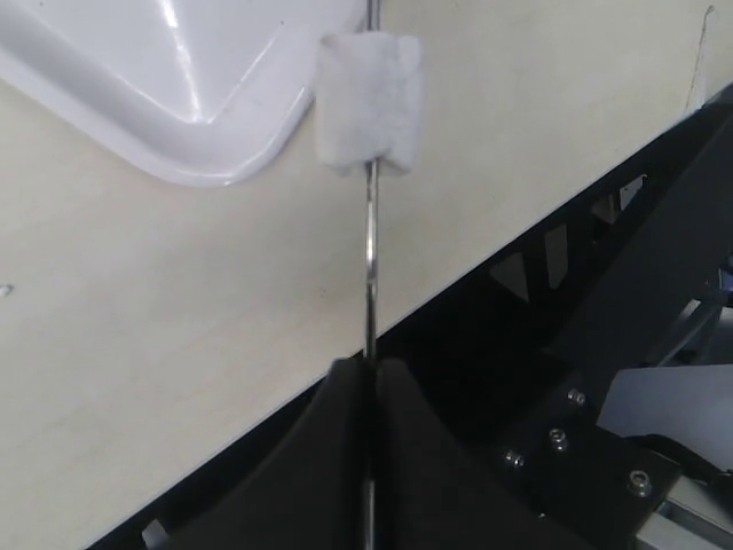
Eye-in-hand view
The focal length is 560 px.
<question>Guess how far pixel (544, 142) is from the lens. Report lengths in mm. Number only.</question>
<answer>289</answer>
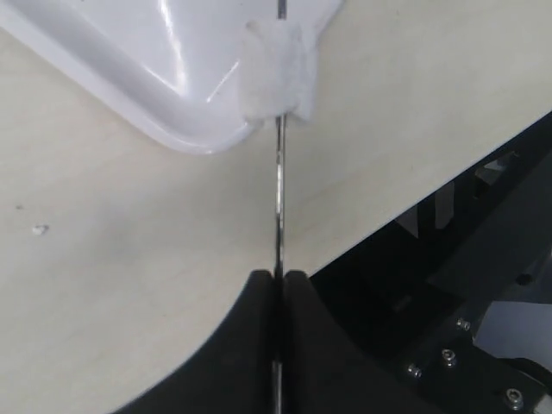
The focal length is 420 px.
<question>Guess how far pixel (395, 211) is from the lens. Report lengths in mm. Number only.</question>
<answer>260</answer>
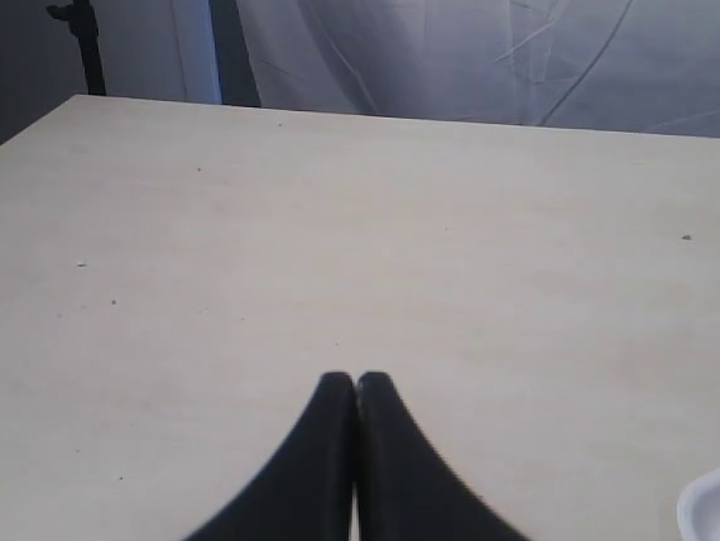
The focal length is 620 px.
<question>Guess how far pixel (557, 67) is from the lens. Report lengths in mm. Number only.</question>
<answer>746</answer>
